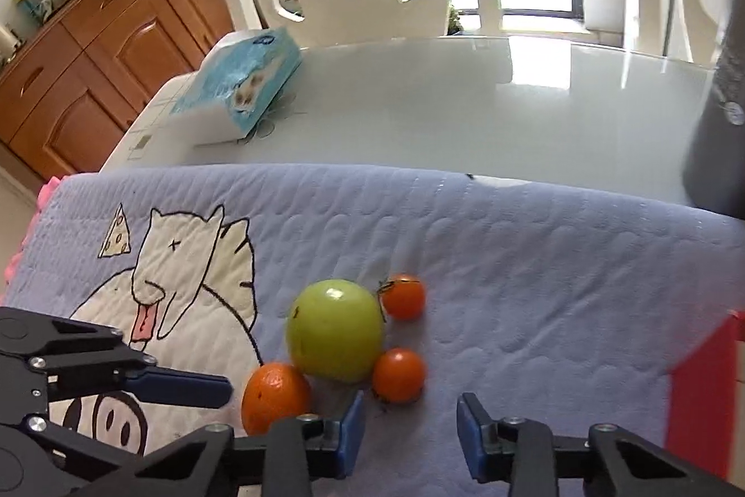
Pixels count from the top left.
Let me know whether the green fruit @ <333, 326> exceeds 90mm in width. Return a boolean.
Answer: False
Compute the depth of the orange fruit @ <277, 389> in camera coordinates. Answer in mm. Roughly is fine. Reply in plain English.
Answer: It's about 176mm away.
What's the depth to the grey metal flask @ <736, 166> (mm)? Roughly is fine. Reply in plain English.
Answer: That's 164mm.
